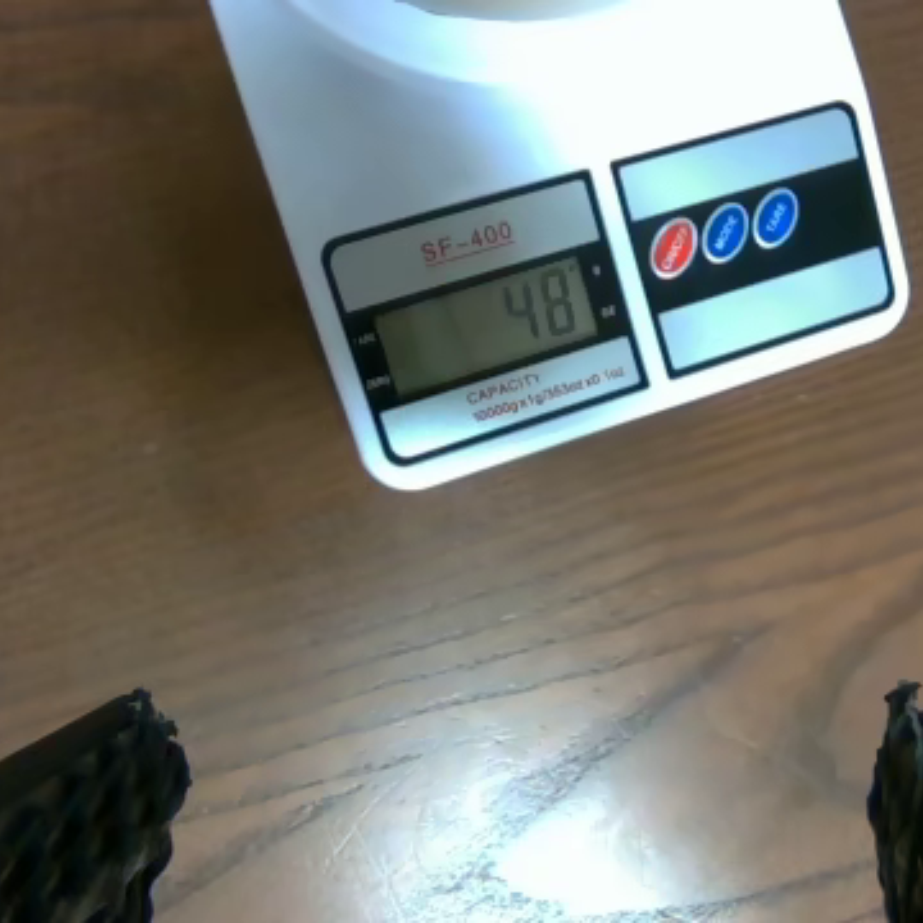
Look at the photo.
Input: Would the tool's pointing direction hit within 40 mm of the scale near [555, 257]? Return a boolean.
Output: true
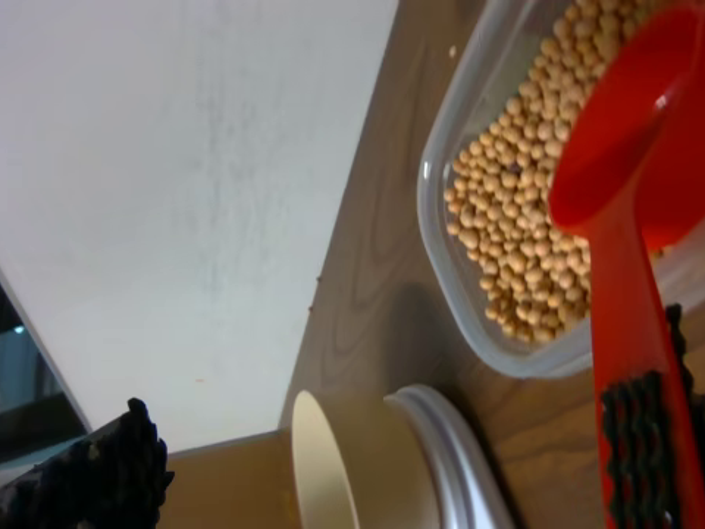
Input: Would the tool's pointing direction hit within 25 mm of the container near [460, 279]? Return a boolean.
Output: false
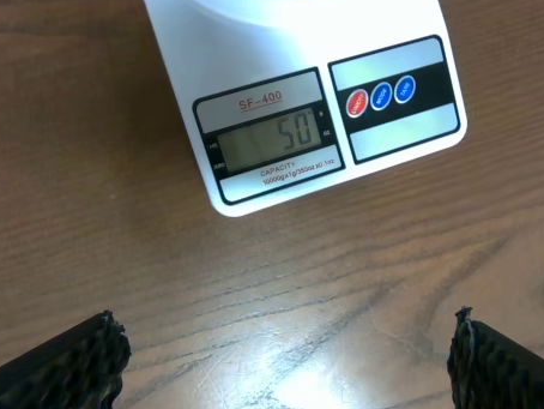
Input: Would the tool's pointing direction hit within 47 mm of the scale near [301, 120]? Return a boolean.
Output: true
